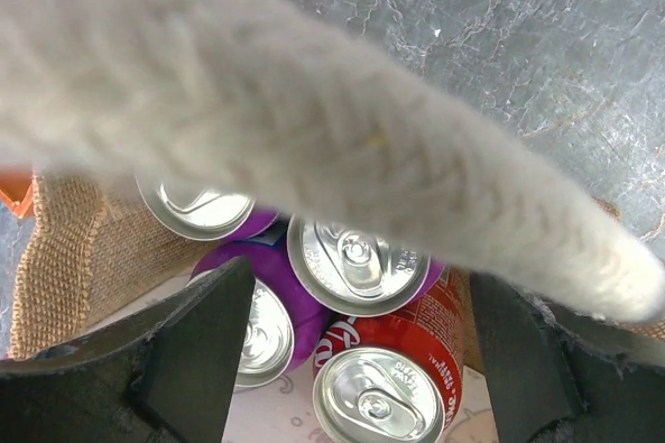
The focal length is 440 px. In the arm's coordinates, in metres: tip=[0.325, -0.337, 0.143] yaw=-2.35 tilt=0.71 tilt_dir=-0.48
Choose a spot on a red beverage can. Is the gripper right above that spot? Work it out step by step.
Red beverage can: pixel (387, 370)
Where the gripper would land: (366, 252)
Gap right in the picture ~ 0.007 m
Gap up in the picture ~ -0.047 m
Picture right, in the arm's axes = (cos(yaw), sin(yaw)) = (cos(-2.35), sin(-2.35)) = (-0.703, -0.711)
Picture up, in the arm's axes = (-sin(yaw), cos(yaw)) = (0.711, -0.703)
Move = gap right * picture right + gap up * picture up = 0.007 * (-0.703, -0.711) + (-0.047) * (0.711, -0.703) = (-0.038, 0.028) m
New position = tip + move = (0.325, -0.337) + (-0.038, 0.028) = (0.287, -0.309) m
Distance to move = sqrt((-0.038)**2 + 0.028**2) = 0.047 m
Lined up (within 0.02 m)? 0.047 >= 0.02, so no
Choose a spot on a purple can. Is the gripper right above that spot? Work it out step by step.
Purple can: pixel (197, 213)
Where the gripper would land: (366, 252)
Gap right in the picture ~ -0.069 m
Gap up in the picture ~ 0.012 m
Picture right, in the arm's axes = (cos(yaw), sin(yaw)) = (cos(-2.35), sin(-2.35)) = (-0.703, -0.711)
Picture up, in the arm's axes = (-sin(yaw), cos(yaw)) = (0.711, -0.703)
Move = gap right * picture right + gap up * picture up = -0.069 * (-0.703, -0.711) + 0.012 * (0.711, -0.703) = (0.057, 0.041) m
New position = tip + move = (0.325, -0.337) + (0.057, 0.041) = (0.382, -0.296) m
Distance to move = sqrt(0.057**2 + 0.041**2) = 0.070 m
Lined up (within 0.02 m)? 0.070 >= 0.02, so no
